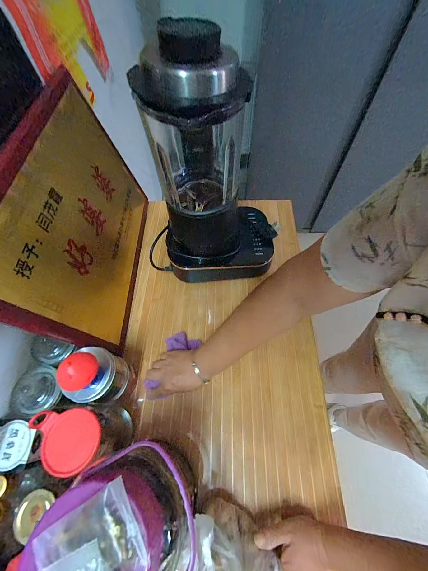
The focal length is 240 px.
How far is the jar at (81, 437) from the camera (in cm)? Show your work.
Edge pixels: (28, 426), (132, 426)
Actual span ≈ 16.9 cm
Span in the image = 132 − 28 = 104 px
Distance = focal length × actual span ÷ span in the image = 240 × 16.9 ÷ 104 = 39.0 cm
